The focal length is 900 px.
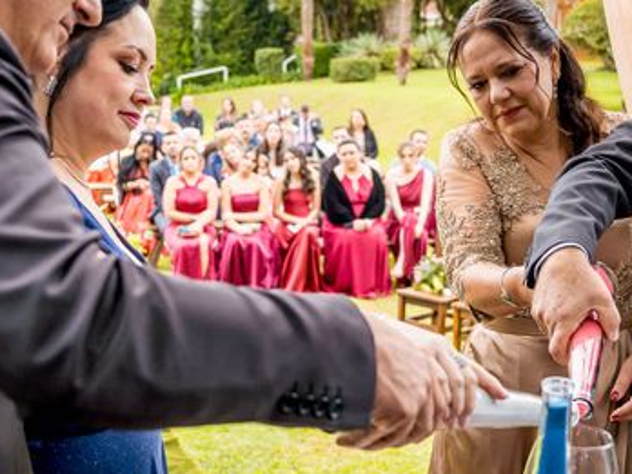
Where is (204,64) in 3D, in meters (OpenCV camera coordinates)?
(-3.86, -5.99, 31.37)

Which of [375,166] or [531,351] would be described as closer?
[531,351]

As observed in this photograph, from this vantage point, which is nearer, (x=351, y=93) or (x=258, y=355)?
(x=258, y=355)

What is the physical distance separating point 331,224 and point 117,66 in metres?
6.90

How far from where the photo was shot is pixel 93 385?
2.49 feet

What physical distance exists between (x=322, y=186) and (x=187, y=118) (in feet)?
17.9

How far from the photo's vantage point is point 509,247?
2269 mm

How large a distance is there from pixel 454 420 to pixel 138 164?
31.5ft

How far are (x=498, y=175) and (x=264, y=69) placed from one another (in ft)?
95.3

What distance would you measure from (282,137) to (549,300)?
9.97m

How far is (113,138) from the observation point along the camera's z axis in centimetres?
204

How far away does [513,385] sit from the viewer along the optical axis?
220cm

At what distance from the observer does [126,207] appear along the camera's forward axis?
9840mm

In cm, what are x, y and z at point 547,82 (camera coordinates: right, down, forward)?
(59, -39, 227)

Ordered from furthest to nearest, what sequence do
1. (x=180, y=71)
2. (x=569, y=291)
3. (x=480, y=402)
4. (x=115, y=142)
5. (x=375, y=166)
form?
1. (x=180, y=71)
2. (x=375, y=166)
3. (x=115, y=142)
4. (x=569, y=291)
5. (x=480, y=402)

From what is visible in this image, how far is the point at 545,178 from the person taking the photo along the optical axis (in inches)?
89.8

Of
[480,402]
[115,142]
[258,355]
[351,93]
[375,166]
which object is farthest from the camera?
[351,93]

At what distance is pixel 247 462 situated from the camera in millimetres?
5034

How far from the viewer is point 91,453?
5.58ft

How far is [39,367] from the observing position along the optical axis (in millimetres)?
746

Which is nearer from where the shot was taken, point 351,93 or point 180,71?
point 351,93

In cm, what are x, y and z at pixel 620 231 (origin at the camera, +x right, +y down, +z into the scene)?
(75, -1, 220)

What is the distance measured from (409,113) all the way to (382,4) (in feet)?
36.2
